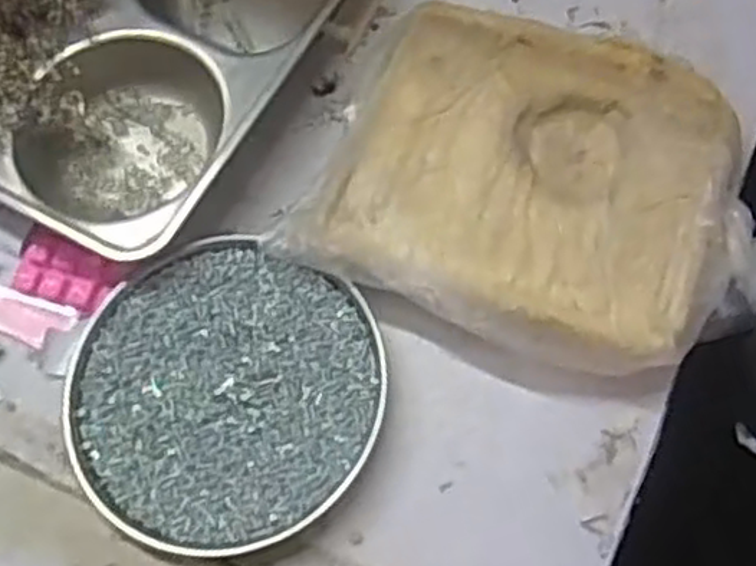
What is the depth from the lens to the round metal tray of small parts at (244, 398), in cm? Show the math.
Edges: (63, 398), (388, 398)
Physical size parallel to the image plane ≈ 14.4 cm
Apparent size = 388 - 63 = 325 px
Focal length ≈ 950 px
Distance from the camera = focal length · physical size / apparent size = 950 · 14.4 / 325 = 42.1 cm
